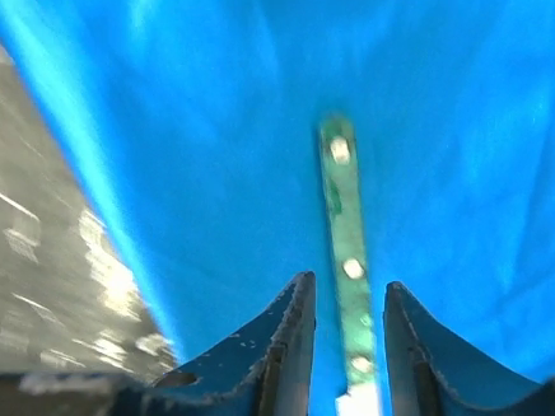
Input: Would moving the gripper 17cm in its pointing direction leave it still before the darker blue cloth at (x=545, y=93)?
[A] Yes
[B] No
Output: [B]
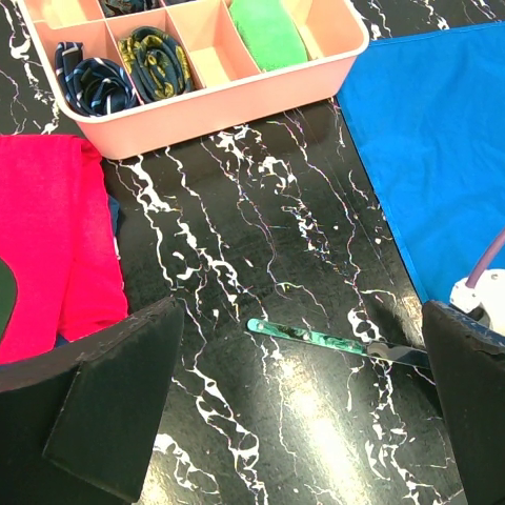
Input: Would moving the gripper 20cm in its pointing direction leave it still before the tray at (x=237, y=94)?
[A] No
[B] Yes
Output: [B]
